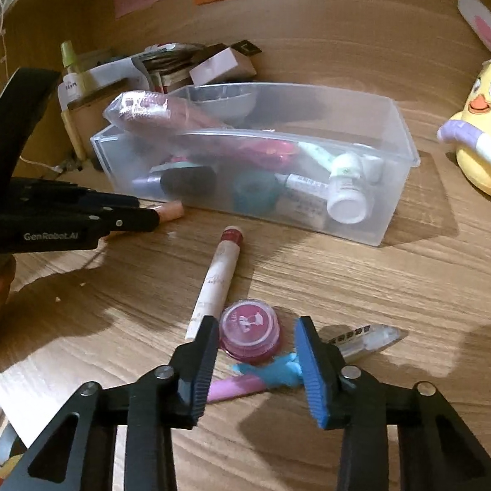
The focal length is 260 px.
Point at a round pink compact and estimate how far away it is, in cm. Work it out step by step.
Position in the image: (249, 325)
Opposite edges: (249, 299), (249, 363)
Apparent span = 363 - 299 = 64 px
Actual span ≈ 3.3 cm
Depth = focal length * actual span / apparent span = 260 * 3.3 / 64 = 13.4 cm
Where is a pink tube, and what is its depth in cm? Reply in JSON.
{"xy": [244, 385], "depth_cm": 11.1}
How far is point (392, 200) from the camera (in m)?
0.136
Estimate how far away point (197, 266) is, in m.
0.172
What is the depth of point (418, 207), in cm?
19.4
